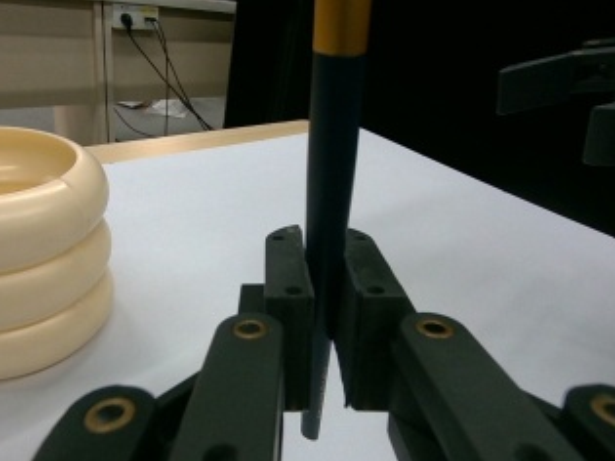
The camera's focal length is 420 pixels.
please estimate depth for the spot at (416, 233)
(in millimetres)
412
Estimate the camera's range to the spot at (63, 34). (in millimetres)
1320
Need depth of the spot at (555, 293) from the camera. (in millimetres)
367
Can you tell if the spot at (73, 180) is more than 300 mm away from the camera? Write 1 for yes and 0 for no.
0
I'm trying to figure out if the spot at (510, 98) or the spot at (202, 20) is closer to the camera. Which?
spot at (510, 98)
